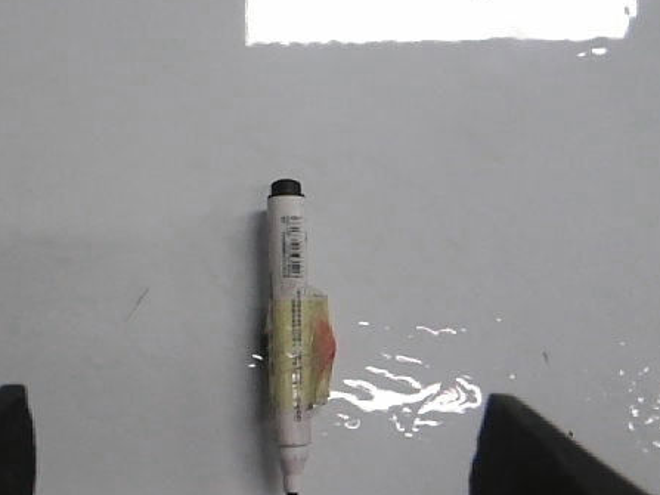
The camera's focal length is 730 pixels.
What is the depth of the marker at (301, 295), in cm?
28.7
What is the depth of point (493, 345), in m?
0.321
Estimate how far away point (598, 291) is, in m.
0.329
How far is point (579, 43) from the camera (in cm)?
34.3
